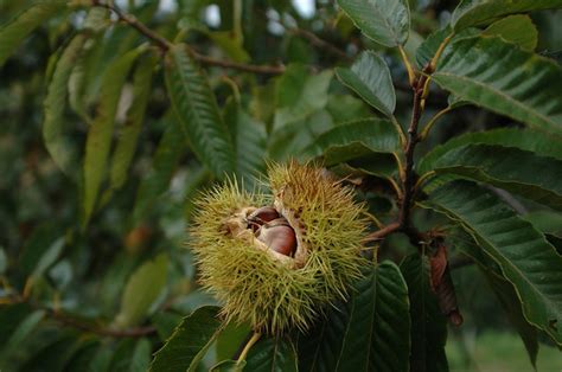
- estimated depth of the spot at pixel (268,245) (m): 0.542
- sensor-to-brown chestnut nut at (279,236) distance (m): 0.543
- lens-to-green leaf at (104,128) distance (m): 0.764
- which farther the spot at pixel (295,244) or the spot at pixel (173,57): spot at pixel (173,57)
- depth at the spot at pixel (282,97) (m): 0.764
- direct distance the brown chestnut nut at (279,236)–the green leaf at (104,128) (m): 0.266
